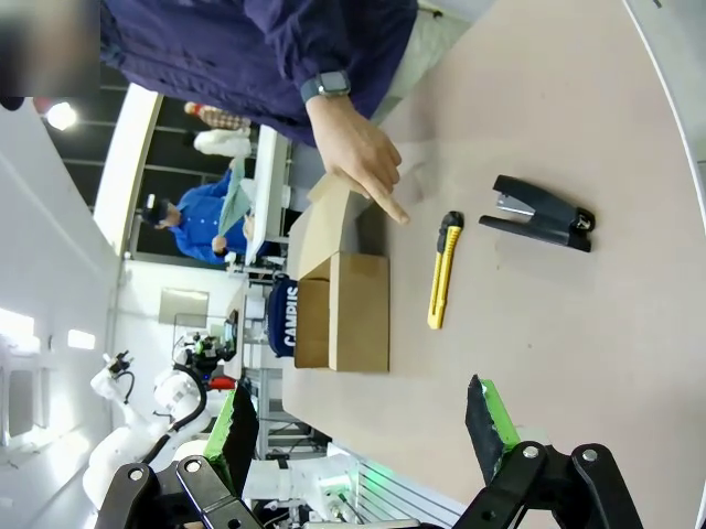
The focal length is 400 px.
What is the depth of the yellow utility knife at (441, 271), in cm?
49.0
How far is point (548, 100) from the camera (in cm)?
33.7
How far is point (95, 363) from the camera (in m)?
4.54
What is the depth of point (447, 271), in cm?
47.7
